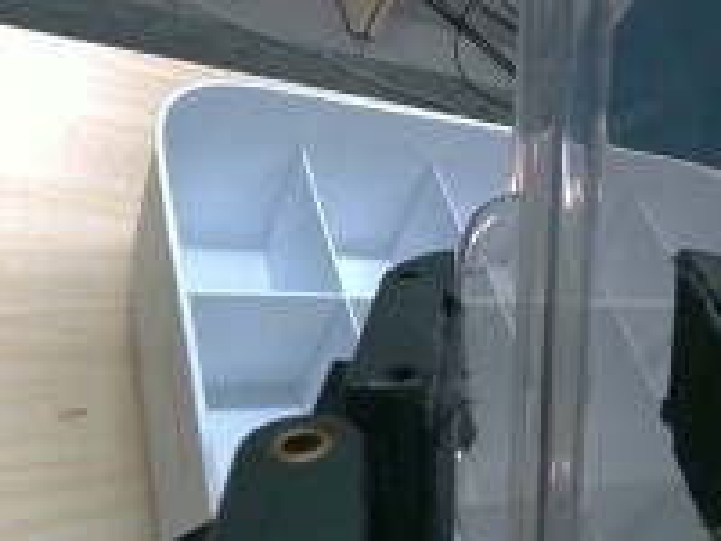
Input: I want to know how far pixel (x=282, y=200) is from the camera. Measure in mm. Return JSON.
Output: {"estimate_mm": 326}
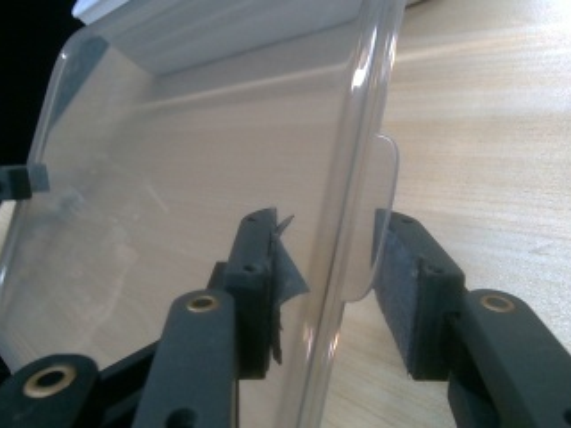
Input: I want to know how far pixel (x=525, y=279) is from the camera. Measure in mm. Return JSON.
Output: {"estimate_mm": 109}
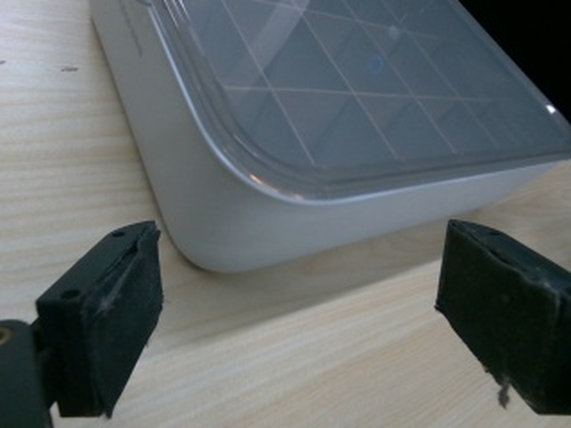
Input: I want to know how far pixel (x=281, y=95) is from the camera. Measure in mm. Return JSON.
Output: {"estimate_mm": 197}
